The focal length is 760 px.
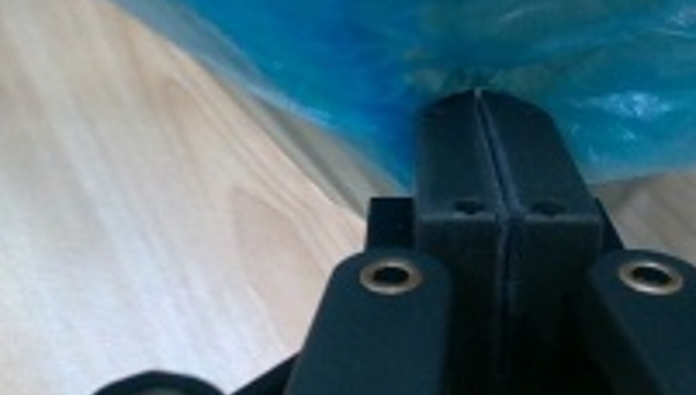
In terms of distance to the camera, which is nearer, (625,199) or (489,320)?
(489,320)

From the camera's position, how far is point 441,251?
0.078 m

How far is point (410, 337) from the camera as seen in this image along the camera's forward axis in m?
0.064

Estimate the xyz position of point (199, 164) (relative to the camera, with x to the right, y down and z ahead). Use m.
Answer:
(-0.054, -0.013, 0.281)

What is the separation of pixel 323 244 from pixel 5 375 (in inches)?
4.52

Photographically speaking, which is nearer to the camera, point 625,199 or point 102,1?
point 625,199

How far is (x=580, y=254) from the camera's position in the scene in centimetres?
7.6

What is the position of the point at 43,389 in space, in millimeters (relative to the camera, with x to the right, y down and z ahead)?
(-99, 62, 261)

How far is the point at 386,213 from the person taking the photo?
0.309ft

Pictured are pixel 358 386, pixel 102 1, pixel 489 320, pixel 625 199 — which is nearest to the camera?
pixel 358 386

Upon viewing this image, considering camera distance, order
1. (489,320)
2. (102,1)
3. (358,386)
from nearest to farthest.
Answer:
(358,386) < (489,320) < (102,1)

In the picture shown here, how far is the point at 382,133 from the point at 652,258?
56 millimetres

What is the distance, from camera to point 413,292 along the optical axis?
69 millimetres

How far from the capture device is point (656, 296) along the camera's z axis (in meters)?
0.067

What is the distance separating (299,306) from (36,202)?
0.113 m

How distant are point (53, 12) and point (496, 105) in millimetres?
276

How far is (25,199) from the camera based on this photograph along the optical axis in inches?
11.51

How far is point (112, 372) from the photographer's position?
0.845 feet

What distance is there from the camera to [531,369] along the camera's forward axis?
80mm

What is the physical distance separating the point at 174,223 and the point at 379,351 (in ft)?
0.725

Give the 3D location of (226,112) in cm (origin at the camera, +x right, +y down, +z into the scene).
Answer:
(-4.5, -3.3, 28.7)

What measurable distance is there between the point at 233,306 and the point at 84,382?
0.177 ft
